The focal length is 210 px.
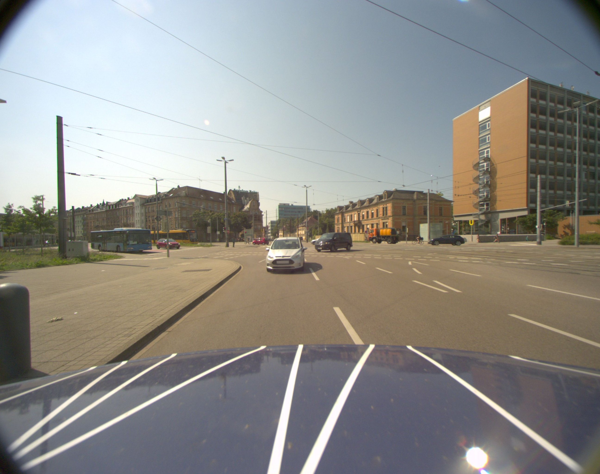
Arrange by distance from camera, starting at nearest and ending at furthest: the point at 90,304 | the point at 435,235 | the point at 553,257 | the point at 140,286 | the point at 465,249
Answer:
the point at 90,304 < the point at 140,286 < the point at 553,257 < the point at 465,249 < the point at 435,235

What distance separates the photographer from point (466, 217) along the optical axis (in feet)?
211

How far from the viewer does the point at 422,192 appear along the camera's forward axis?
60166 millimetres

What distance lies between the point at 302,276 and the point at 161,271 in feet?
25.4

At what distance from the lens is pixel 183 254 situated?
2267cm

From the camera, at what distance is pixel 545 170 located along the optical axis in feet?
172

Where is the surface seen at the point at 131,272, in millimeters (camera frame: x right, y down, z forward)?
(-8846, 1708, 11011)

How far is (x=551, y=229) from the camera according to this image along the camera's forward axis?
49.2 m

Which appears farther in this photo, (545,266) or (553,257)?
(553,257)

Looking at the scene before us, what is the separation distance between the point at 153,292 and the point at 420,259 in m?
15.2

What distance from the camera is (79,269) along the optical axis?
11829 mm

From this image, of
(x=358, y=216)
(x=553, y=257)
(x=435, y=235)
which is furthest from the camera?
(x=358, y=216)

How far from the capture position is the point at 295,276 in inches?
354

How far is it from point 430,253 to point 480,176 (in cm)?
5779

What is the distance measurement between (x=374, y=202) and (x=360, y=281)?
61328 mm

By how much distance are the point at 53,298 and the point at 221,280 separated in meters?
4.78

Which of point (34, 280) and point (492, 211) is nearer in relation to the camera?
point (34, 280)

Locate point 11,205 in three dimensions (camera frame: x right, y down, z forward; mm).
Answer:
(-39467, -4670, 28731)

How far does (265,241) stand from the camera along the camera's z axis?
42745mm

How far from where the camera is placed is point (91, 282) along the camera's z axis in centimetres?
841

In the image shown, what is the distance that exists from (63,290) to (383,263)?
45.9 feet

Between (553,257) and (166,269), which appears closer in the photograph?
(166,269)

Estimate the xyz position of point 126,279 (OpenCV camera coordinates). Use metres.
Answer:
(-7.60, 1.74, 9.15)
